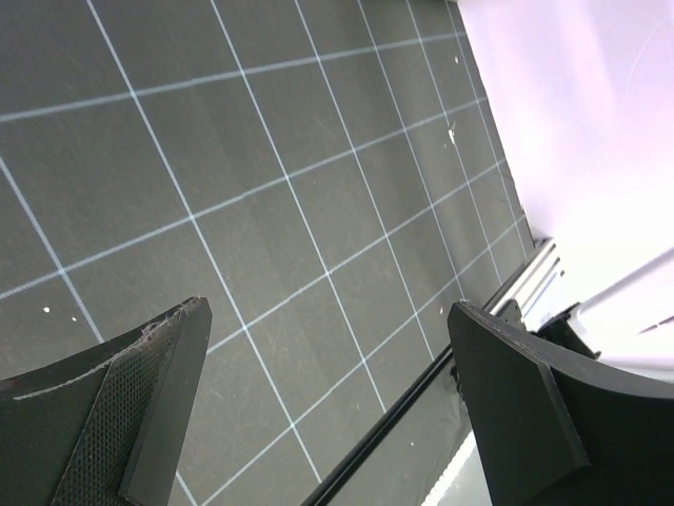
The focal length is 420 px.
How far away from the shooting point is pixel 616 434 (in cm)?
6.2

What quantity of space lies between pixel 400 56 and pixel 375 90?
0.082 meters

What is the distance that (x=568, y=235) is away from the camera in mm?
794

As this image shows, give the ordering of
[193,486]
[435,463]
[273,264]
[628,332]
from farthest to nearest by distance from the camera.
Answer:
[435,463] → [628,332] → [273,264] → [193,486]

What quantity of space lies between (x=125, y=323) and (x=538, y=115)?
0.730 meters

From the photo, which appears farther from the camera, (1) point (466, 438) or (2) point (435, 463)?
(1) point (466, 438)

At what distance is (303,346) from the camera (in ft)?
1.359

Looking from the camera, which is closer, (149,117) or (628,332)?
(149,117)

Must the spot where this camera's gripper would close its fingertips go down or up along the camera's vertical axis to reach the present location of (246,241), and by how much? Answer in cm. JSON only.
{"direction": "up", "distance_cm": 3.1}

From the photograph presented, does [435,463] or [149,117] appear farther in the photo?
[435,463]

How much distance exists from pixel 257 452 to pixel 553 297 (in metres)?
0.640

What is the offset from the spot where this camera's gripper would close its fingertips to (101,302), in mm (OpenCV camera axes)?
(-171, 16, 153)

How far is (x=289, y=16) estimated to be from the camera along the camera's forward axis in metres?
0.440

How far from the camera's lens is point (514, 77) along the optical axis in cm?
72.7

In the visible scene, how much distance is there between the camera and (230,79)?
388mm

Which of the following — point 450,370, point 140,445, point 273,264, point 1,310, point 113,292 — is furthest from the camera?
point 450,370

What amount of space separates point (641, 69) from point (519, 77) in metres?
0.177

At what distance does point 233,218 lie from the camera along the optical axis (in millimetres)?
377

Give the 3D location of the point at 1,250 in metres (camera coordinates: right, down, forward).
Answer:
(-0.221, -0.003, 0.268)

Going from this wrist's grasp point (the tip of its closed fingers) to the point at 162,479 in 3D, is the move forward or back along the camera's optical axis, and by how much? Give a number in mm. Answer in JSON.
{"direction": "back", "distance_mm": 41}

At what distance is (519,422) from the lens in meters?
0.095

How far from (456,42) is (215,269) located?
54.0 cm

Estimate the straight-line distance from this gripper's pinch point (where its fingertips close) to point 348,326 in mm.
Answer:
311

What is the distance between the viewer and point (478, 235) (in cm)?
64.0

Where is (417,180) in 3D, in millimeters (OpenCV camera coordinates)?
(107, -100, 555)

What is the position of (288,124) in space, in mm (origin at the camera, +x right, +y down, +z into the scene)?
(-51, -134, 426)
